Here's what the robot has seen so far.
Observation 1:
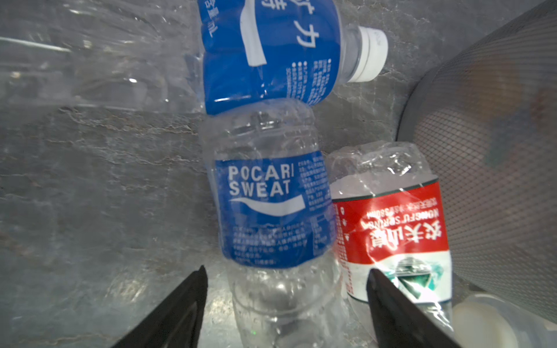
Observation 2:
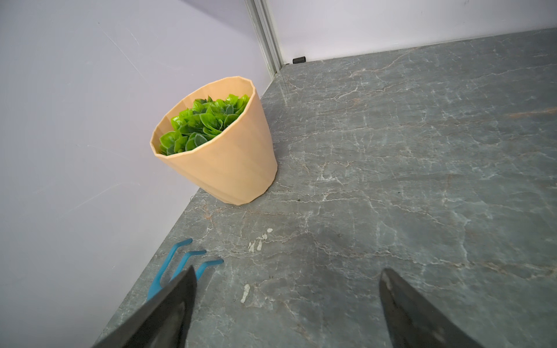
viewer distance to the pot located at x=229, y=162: 211 mm
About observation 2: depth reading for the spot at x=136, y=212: 295 mm
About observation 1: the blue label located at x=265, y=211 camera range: 83 mm
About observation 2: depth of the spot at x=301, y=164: 299 mm
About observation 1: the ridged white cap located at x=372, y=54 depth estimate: 121 mm
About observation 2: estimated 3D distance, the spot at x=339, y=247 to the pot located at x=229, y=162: 146 mm
